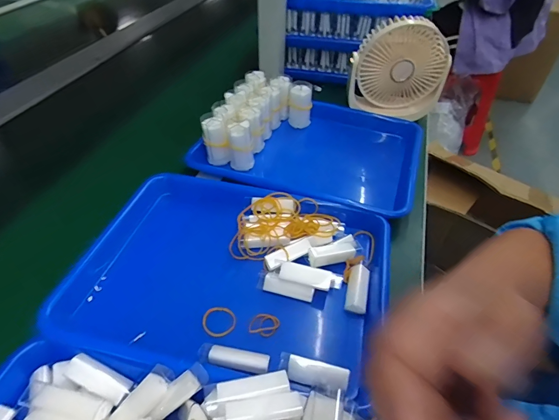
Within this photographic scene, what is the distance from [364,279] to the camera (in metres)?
0.392

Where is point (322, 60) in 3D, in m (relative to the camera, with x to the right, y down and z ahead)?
(0.089, -0.308, 0.712)

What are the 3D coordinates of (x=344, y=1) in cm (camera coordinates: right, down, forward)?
(11.3, -36.2, 59.9)

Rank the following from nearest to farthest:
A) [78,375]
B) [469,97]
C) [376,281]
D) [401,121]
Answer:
[78,375]
[376,281]
[401,121]
[469,97]

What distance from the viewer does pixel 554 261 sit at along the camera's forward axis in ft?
0.868

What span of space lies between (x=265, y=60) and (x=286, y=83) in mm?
101

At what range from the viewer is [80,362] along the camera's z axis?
1.005 ft

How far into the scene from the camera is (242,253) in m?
0.418

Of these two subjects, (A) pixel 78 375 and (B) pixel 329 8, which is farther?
(B) pixel 329 8

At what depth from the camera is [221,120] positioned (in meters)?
0.500

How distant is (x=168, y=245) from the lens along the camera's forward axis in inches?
17.51

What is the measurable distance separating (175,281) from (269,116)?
11.62 inches

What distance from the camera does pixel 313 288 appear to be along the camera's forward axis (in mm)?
372

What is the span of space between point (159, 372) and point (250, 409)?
93mm

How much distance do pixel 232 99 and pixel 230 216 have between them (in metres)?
0.194

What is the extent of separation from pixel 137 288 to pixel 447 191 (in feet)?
2.408

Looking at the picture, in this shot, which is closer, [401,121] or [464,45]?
[401,121]

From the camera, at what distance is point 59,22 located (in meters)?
1.925

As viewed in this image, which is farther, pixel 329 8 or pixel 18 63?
pixel 18 63

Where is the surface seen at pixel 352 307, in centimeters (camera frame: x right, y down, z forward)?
(7.7, 10.3, 36.8)

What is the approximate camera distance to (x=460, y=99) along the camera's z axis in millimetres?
1541

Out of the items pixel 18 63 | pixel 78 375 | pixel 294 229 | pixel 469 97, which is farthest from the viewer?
pixel 18 63

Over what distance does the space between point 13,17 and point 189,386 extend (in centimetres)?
225.3
